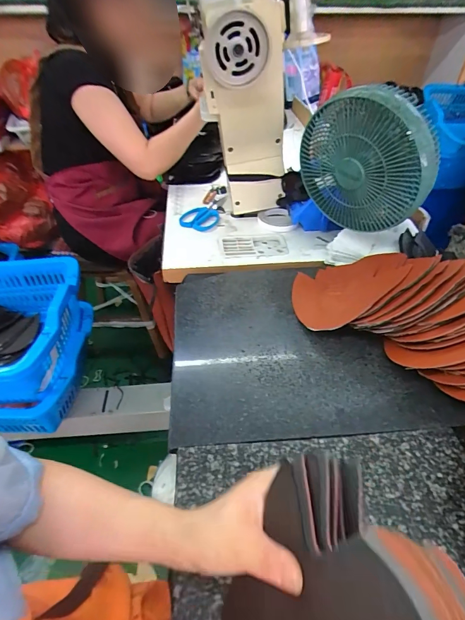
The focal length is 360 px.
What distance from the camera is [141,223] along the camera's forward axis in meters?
1.10

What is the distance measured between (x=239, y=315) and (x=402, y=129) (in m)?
0.37

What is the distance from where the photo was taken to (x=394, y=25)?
1.86 meters

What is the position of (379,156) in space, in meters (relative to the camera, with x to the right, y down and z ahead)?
(0.234, -0.244, 0.569)

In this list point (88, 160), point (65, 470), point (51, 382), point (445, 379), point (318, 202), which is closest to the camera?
point (65, 470)

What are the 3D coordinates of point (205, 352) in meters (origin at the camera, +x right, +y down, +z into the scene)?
(-0.041, 0.066, 0.551)

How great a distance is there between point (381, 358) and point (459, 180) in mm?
1506

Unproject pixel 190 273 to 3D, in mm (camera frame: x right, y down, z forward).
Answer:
(-86, -74, 732)

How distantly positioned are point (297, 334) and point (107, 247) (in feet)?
2.40

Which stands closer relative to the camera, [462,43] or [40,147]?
[40,147]

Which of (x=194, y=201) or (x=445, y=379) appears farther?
(x=194, y=201)

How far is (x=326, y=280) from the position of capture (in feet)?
2.14

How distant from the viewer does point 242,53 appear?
1.960ft

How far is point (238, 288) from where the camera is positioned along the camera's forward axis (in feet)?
2.18

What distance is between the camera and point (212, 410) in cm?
47.9

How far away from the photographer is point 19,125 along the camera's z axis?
5.315 feet

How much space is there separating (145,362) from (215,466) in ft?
3.66

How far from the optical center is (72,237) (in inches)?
43.97

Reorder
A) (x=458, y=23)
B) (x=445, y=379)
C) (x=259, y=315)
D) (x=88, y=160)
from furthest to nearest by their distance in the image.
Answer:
(x=458, y=23) > (x=88, y=160) > (x=259, y=315) > (x=445, y=379)

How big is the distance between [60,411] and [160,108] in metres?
1.03

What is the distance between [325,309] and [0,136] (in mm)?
1867

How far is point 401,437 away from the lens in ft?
1.46

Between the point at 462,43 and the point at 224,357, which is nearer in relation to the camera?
the point at 224,357
